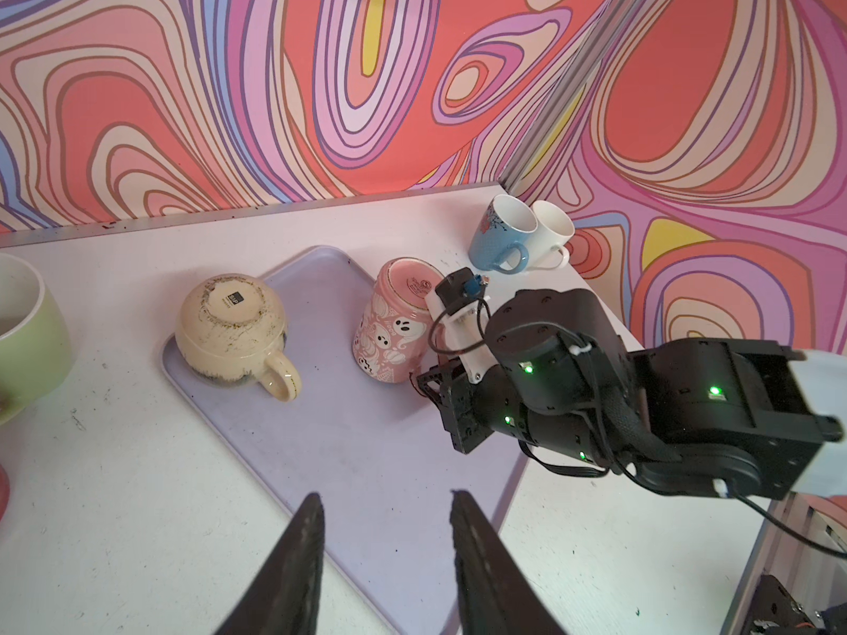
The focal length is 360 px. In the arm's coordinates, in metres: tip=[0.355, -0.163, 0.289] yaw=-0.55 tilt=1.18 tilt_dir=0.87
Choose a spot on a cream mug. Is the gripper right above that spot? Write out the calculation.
Cream mug: pixel (233, 324)
Going straight down, the gripper lands at: (275, 591)
Error right in the picture ≈ -0.078 m
Error up in the picture ≈ 0.171 m
Picture right, in the arm's axes = (cos(yaw), sin(yaw)) = (cos(-0.55), sin(-0.55)) = (0.853, -0.523)
Picture up, in the arm's axes = (-sin(yaw), cos(yaw)) = (0.523, 0.853)
Move = error right × picture right + error up × picture up = -0.078 × (0.853, -0.523) + 0.171 × (0.523, 0.853) = (0.023, 0.187) m
Goal = tip + move = (0.355, -0.163) + (0.023, 0.187) = (0.378, 0.024) m
Distance to move = √(0.023² + 0.187²) = 0.188 m
Lined up (within 0.02 m)? 0.188 ≥ 0.02, so no
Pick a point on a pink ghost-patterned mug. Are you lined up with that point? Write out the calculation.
Pink ghost-patterned mug: pixel (392, 324)
Going straight down, the gripper lands at: (275, 591)
Error right in the picture ≈ 0.068 m
Error up in the picture ≈ 0.201 m
Picture right, in the arm's axes = (cos(yaw), sin(yaw)) = (cos(-0.55), sin(-0.55)) = (0.853, -0.523)
Picture up, in the arm's axes = (-sin(yaw), cos(yaw)) = (0.523, 0.853)
Move = error right × picture right + error up × picture up = 0.068 × (0.853, -0.523) + 0.201 × (0.523, 0.853) = (0.163, 0.136) m
Goal = tip + move = (0.355, -0.163) + (0.163, 0.136) = (0.518, -0.027) m
Distance to move = √(0.163² + 0.136²) = 0.212 m
Lined up (within 0.02 m)? 0.212 ≥ 0.02, so no
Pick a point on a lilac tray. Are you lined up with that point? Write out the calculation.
Lilac tray: pixel (372, 441)
Going straight down, the gripper lands at: (275, 591)
Error right in the picture ≈ 0.080 m
Error up in the picture ≈ 0.124 m
Picture right, in the arm's axes = (cos(yaw), sin(yaw)) = (cos(-0.55), sin(-0.55)) = (0.853, -0.523)
Picture up, in the arm's axes = (-sin(yaw), cos(yaw)) = (0.523, 0.853)
Move = error right × picture right + error up × picture up = 0.080 × (0.853, -0.523) + 0.124 × (0.523, 0.853) = (0.133, 0.064) m
Goal = tip + move = (0.355, -0.163) + (0.133, 0.064) = (0.488, -0.099) m
Distance to move = √(0.133² + 0.064²) = 0.148 m
Lined up (within 0.02 m)? 0.148 ≥ 0.02, so no
